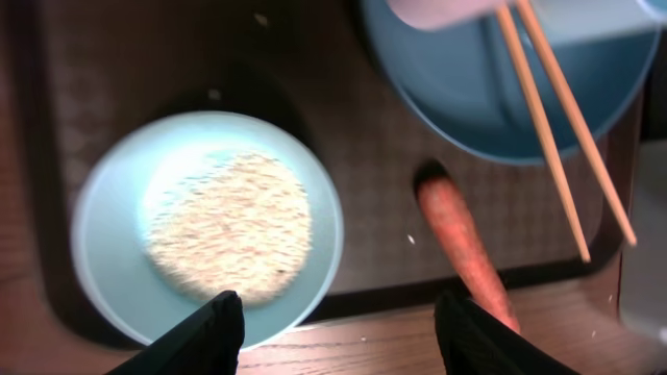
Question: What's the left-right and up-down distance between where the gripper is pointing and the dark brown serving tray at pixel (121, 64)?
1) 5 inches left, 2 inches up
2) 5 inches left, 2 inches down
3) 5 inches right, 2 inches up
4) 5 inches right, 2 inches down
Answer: 1)

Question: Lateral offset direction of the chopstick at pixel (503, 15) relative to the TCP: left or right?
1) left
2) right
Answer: 2)

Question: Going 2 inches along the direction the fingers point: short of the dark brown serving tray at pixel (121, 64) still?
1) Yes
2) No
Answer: 1)

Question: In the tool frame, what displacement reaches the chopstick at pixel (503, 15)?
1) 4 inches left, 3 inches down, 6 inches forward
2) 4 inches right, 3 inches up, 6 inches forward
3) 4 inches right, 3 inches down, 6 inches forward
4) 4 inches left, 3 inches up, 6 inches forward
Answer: 2)

